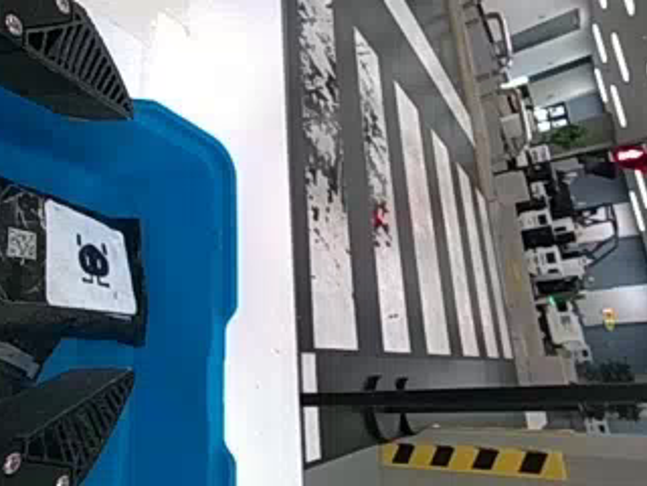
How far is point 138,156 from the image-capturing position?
28.3 cm

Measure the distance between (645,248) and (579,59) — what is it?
2.942m

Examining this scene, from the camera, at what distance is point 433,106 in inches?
190.73

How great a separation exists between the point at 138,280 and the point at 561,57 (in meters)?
8.177

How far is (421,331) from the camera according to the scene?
3088 mm

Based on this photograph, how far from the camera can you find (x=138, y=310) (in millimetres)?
274

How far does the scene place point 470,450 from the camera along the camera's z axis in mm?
2042

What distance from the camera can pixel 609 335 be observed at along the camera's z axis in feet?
21.365

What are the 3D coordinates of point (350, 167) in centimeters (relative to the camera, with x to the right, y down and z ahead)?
(15.4, -44.6, 259.8)

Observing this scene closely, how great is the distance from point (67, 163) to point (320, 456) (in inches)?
68.81

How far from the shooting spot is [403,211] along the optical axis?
3269 millimetres

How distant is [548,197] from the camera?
704.7cm

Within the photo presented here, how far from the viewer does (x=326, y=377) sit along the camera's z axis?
6.304 ft

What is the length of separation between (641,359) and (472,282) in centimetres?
343.5

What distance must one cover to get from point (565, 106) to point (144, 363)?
7983 millimetres

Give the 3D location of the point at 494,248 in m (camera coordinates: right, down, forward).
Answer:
(2.363, 0.069, 6.284)

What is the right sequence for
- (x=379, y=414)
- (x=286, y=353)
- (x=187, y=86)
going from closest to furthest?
(x=187, y=86), (x=286, y=353), (x=379, y=414)

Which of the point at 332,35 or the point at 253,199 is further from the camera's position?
the point at 332,35

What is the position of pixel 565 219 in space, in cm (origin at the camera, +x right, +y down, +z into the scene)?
(366.7, -35.7, 693.2)

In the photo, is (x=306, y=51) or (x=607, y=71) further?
(x=607, y=71)

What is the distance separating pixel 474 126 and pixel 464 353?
3.841 metres

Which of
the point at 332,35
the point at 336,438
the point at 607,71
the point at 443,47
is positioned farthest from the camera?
the point at 607,71

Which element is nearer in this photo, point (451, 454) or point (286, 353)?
point (286, 353)
